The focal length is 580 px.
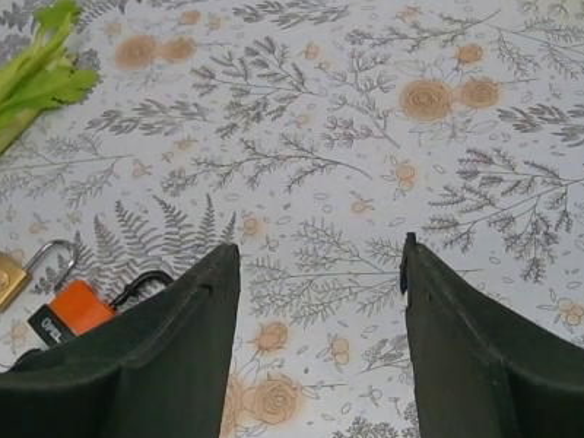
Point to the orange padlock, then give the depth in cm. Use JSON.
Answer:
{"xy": [78, 307], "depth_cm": 39.2}

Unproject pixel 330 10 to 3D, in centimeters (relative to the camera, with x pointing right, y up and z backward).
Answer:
(3.4, 18.1, -48.7)

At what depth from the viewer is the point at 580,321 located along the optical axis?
0.342 m

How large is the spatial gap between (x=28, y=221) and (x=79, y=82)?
5.09 inches

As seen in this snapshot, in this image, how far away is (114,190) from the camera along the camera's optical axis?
1.482ft

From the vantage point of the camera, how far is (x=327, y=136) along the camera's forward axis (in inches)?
17.07

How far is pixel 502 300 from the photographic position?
357 millimetres

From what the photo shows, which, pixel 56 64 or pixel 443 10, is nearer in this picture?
pixel 443 10

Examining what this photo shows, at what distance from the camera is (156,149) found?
0.460m

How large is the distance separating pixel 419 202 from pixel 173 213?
18.1 centimetres

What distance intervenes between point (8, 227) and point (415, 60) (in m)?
0.345

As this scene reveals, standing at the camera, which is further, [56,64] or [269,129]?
[56,64]

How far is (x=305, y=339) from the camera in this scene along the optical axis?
37.3 cm

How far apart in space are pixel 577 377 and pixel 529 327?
26mm

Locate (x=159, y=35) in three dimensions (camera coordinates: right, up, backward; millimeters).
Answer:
(-119, 165, -514)

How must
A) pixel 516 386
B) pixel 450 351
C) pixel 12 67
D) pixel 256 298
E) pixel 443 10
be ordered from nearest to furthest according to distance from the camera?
pixel 516 386 → pixel 450 351 → pixel 256 298 → pixel 443 10 → pixel 12 67

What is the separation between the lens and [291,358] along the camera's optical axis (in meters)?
0.370

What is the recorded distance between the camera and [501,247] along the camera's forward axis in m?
0.370
